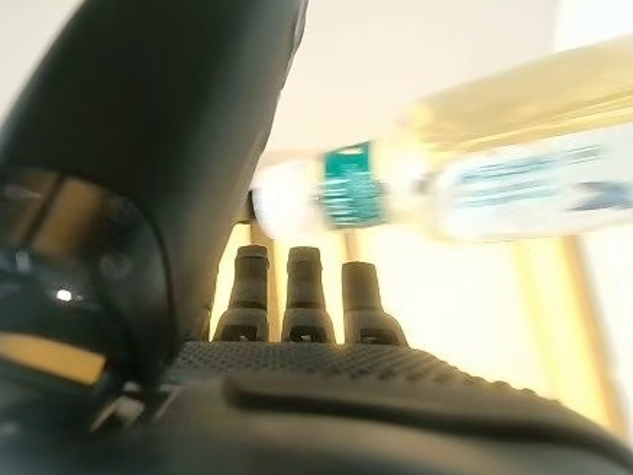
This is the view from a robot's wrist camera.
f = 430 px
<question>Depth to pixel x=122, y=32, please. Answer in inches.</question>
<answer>Pixel x=122, y=32 is at a depth of 2.2 inches.</answer>
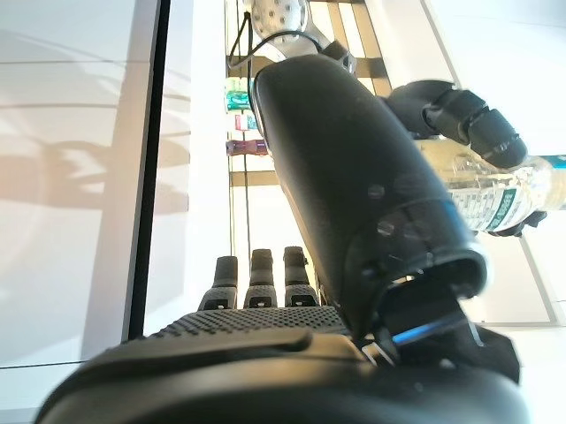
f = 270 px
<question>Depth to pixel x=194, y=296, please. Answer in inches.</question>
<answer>Pixel x=194, y=296 is at a depth of 11.2 inches.</answer>
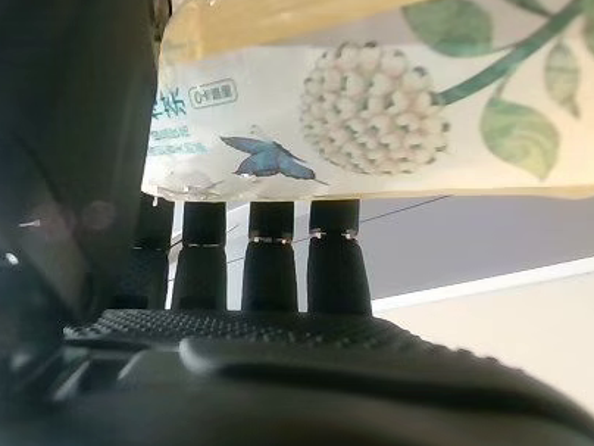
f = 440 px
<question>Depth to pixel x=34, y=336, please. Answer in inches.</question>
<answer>Pixel x=34, y=336 is at a depth of 2.0 inches.</answer>
